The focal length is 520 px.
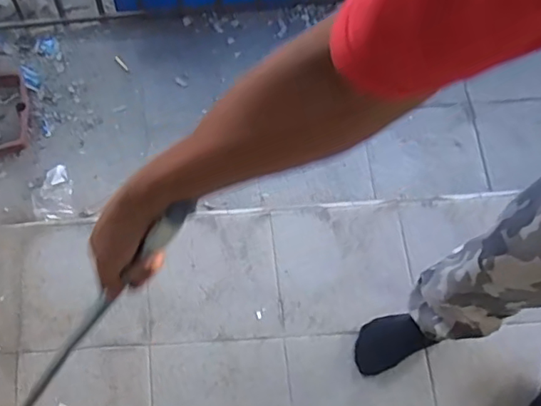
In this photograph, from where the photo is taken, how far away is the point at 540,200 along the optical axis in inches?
25.54

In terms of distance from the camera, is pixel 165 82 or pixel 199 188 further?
pixel 165 82

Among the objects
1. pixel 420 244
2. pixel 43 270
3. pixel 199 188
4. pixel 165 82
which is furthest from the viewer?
pixel 165 82

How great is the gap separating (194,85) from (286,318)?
0.726 m

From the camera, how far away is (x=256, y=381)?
1.110m

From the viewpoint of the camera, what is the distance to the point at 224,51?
159.3 cm

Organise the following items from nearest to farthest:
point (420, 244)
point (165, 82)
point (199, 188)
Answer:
point (199, 188) → point (420, 244) → point (165, 82)

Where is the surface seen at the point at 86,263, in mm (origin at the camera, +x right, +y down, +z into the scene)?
(-426, 139, 1144)

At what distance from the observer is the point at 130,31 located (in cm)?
157.5

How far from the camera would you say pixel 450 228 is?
1.326m

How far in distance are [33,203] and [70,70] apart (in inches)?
17.42

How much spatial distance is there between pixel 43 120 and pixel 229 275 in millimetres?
718

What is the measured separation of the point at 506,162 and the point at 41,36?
4.263 ft

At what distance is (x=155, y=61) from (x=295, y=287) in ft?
2.625

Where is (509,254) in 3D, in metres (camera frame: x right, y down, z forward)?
(0.280, 0.067, 0.695)

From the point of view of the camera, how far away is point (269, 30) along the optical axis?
1.637 m

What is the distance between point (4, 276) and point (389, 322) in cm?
88.3

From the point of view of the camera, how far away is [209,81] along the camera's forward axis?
5.017ft

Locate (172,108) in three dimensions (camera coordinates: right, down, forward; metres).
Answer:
(-0.285, -0.263, 1.483)

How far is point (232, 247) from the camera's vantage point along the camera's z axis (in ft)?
4.007

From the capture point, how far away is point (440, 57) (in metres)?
0.305

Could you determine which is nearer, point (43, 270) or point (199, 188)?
point (199, 188)
